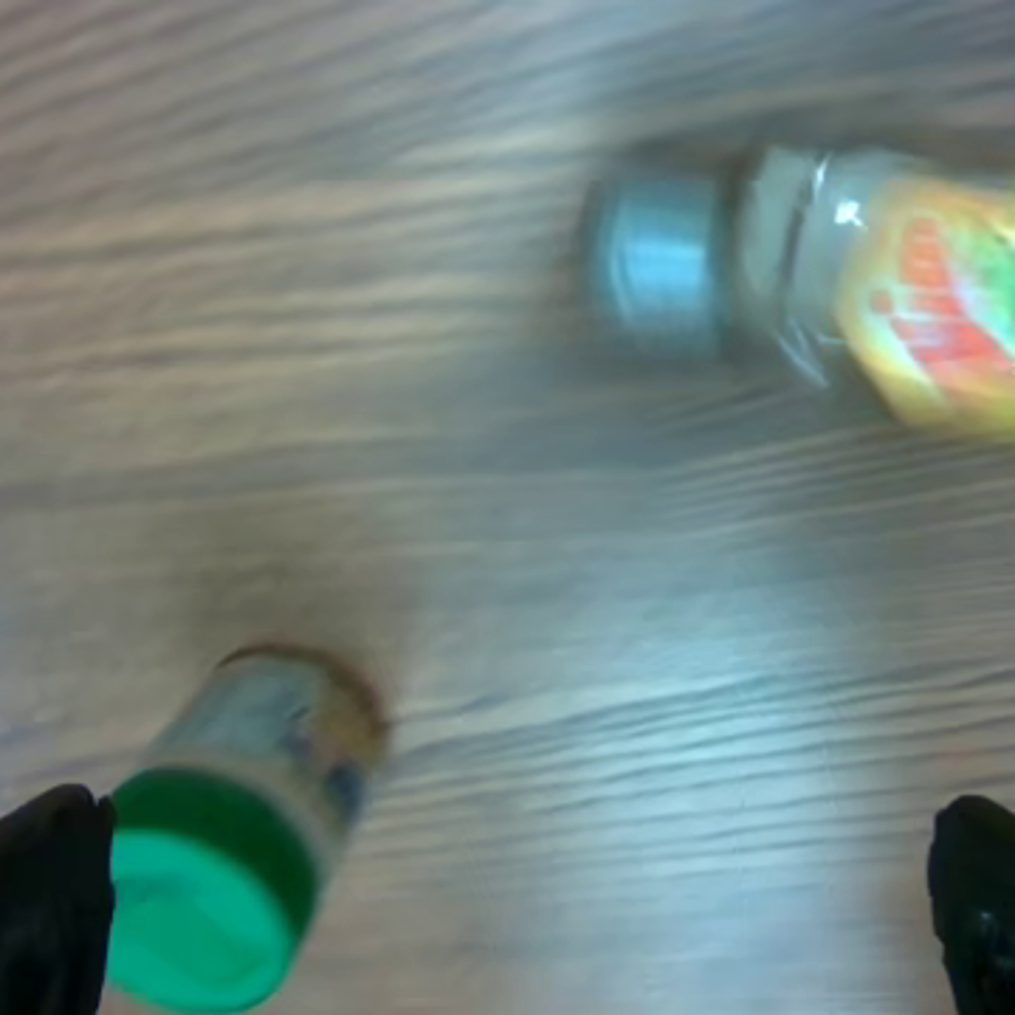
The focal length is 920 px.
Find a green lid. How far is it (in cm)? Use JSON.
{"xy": [218, 883], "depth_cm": 22.3}
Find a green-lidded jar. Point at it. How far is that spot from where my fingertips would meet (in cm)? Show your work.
Where the fingertips would meet: at (542, 839), depth ≈ 9.5 cm
Green-lidded jar: at (243, 802), depth ≈ 23.5 cm
Forward = object depth − fingertip depth = 23.5 − 9.5 = 14.0 cm
Right of the fingertips ≈ -7.7 cm
Down from the fingertips ≈ 4.2 cm
Straight-line distance = √(forward² + right² + down²) = √(14.0² + (-7.7)² + 4.2²) = 16.5 cm
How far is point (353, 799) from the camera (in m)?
0.27
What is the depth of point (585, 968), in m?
0.34
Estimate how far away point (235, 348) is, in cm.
25.6
